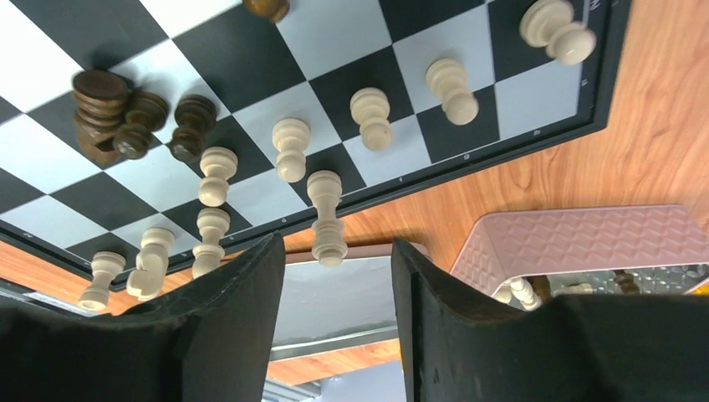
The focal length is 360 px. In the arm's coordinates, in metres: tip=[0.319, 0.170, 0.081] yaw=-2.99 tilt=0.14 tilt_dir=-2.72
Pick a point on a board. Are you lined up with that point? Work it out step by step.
Board: pixel (284, 70)
Spot straight below the gripper: (327, 169)
Gap right in the picture ≈ -0.013 m
Gap up in the picture ≈ 0.054 m
Picture right, in the arm's axes = (cos(yaw), sin(yaw)) = (cos(-2.99), sin(-2.99)) = (-0.989, -0.151)
Picture up, in the arm's axes = (-sin(yaw), cos(yaw)) = (0.151, -0.989)
Move = gap right × picture right + gap up × picture up = -0.013 × (-0.989, -0.151) + 0.054 × (0.151, -0.989) = (0.021, -0.051) m
Target = tip + move = (0.319, 0.170) + (0.021, -0.051) = (0.340, 0.119) m
Distance to move = √(0.021² + (-0.051)²) = 0.055 m
Lined up (within 0.02 m)? 0.055 ≥ 0.02, so no
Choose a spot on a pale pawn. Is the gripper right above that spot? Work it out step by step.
Pale pawn: pixel (220, 161)
Spot straight below the gripper: (327, 169)
Gap right in the picture ≈ -0.046 m
Gap up in the picture ≈ 0.017 m
Picture right, in the arm's axes = (cos(yaw), sin(yaw)) = (cos(-2.99), sin(-2.99)) = (-0.989, -0.151)
Picture up, in the arm's axes = (-sin(yaw), cos(yaw)) = (0.151, -0.989)
Move = gap right × picture right + gap up × picture up = -0.046 × (-0.989, -0.151) + 0.017 × (0.151, -0.989) = (0.048, -0.010) m
Target = tip + move = (0.319, 0.170) + (0.048, -0.010) = (0.367, 0.160) m
Distance to move = √(0.048² + (-0.010)²) = 0.049 m
Lined up (within 0.02 m)? 0.049 ≥ 0.02, so no
